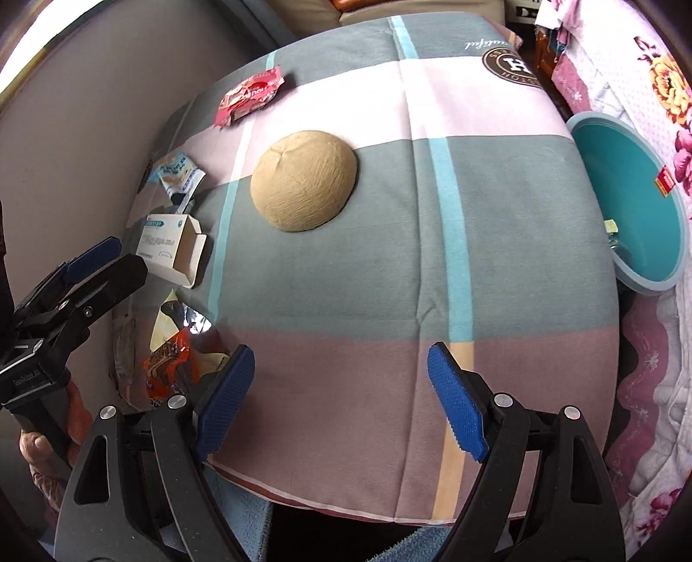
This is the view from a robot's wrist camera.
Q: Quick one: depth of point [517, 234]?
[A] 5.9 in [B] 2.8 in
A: A
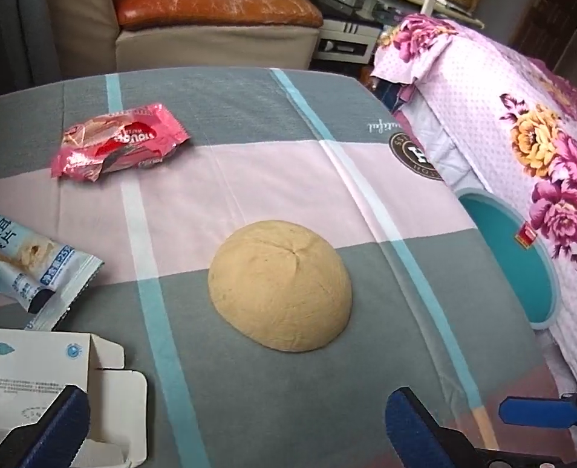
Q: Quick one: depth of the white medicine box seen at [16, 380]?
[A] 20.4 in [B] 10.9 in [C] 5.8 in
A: C
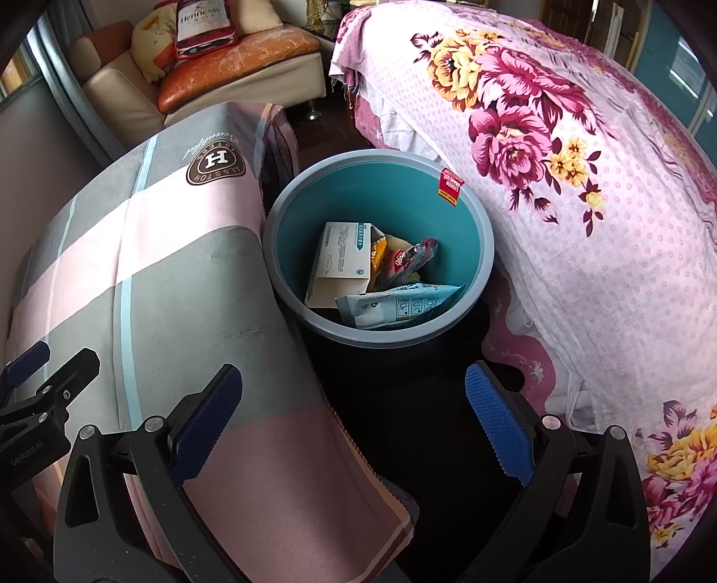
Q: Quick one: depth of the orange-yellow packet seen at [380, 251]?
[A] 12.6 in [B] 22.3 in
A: A
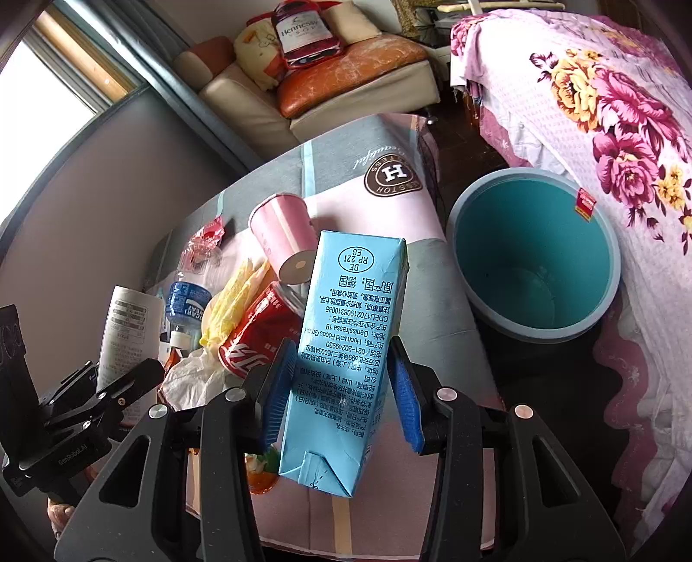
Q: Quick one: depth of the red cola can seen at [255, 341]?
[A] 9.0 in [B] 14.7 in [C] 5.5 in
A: A
